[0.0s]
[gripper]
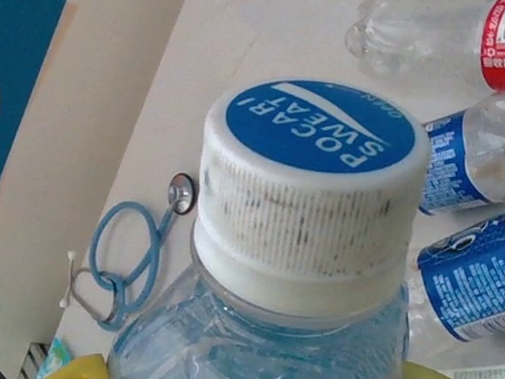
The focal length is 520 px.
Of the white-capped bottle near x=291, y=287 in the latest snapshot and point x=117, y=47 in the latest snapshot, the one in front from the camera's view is the white-capped bottle near x=291, y=287 in the latest snapshot.
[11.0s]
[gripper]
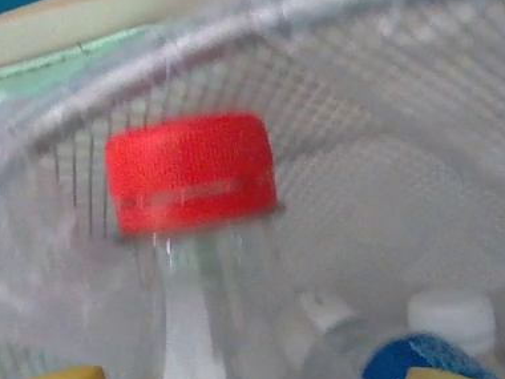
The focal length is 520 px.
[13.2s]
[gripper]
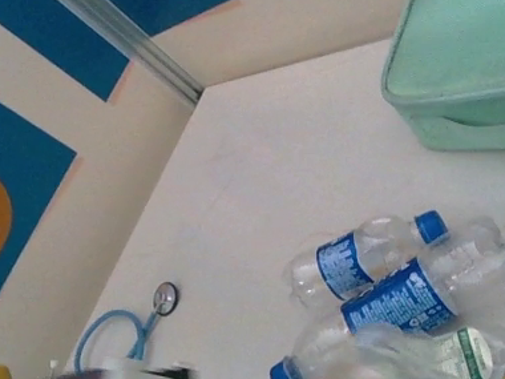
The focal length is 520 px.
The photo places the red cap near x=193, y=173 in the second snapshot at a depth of 9.1 cm.
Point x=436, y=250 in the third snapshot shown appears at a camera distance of 41.3 cm.
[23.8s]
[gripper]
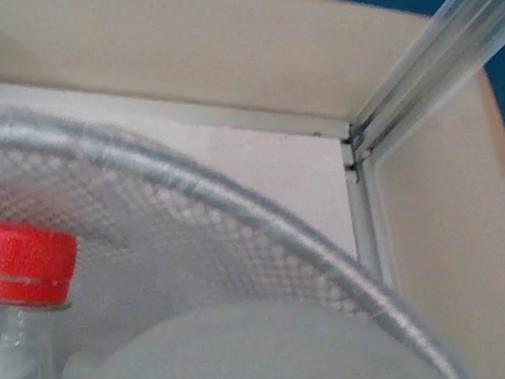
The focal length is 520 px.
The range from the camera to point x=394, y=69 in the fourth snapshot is 47.5 cm.
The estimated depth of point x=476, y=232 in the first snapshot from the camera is 27.0 cm.
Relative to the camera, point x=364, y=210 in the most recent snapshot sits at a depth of 52.6 cm.
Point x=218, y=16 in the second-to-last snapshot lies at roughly 84.0 cm from the camera.
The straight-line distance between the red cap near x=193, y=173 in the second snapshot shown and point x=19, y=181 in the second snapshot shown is 3.5 cm.
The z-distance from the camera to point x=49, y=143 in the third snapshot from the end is 10.2 cm.
